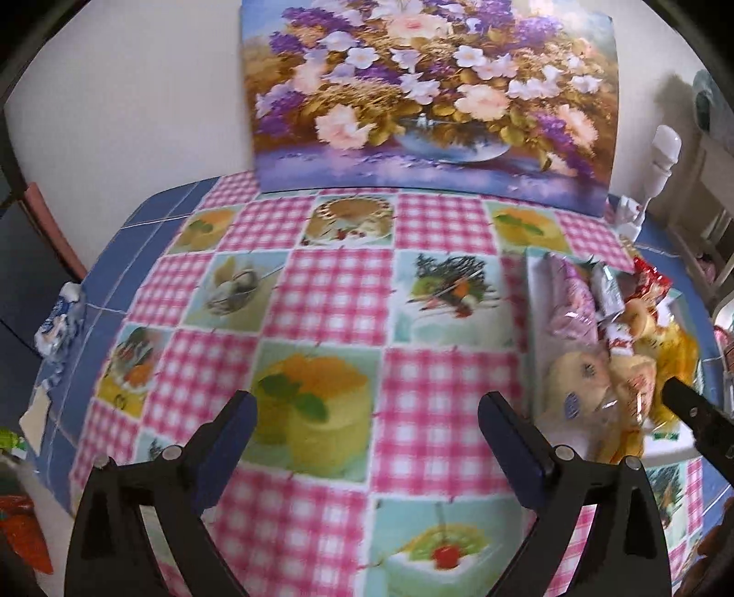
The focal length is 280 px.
Prompt: How far does the camera sit from pixel <487, 448>? Measure in mm. No need to be exact. Digits only.
Response: 184

Prompt: Along the viewing direction, how far away is pixel <151, 284>? Measure in mm. No need to be exact. Digits only.
Response: 331

Prompt: Depth reading at pixel <289, 207>? Measure in mm. No need to be exact. Digits only.
Response: 387

Prompt: Say the depth of pixel <323, 193>. Measure in mm. No need to be exact. Digits only.
Response: 402

Prompt: What is the distance between pixel <323, 193> and pixel <487, 448>, measured point to point? Measure in mm. No need to be exact. Digits only.
Response: 396

Prompt: Estimate the true distance between pixel <187, 154> and pixel <164, 258>. Measure in mm. No need to be exact. Digits only.
Response: 310

Prompt: Quick check: how far is pixel <151, 284> from pixel <247, 406>? Measure in mm. No need to be exact. Digits only.
Response: 373

